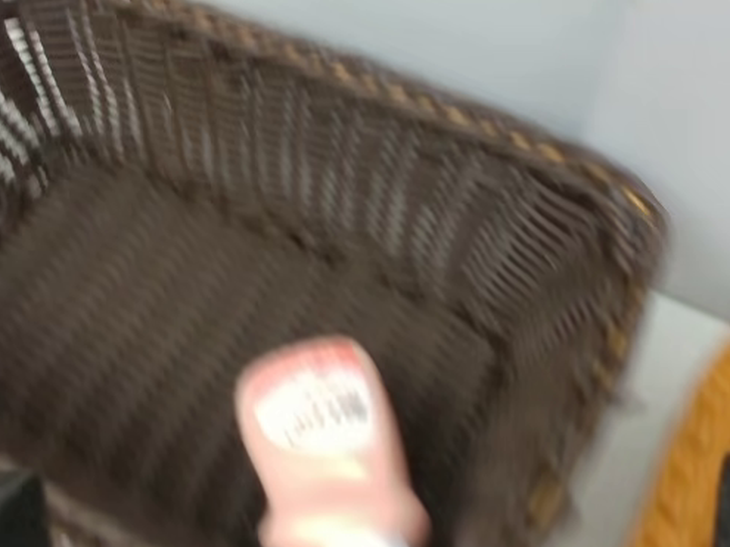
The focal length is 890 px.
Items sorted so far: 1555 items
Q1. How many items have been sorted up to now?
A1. 1555 items

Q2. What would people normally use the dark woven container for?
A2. Storing or carrying things

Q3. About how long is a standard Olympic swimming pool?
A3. An Olympic swimming pool is 50 metres long.

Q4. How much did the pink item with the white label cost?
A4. I can't tell its price from the photo.

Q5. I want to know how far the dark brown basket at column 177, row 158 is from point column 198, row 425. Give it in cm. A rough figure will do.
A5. 12 cm.

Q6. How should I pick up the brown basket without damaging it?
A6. Lift it with support on both sides, and avoid pulling on individual woven strands.

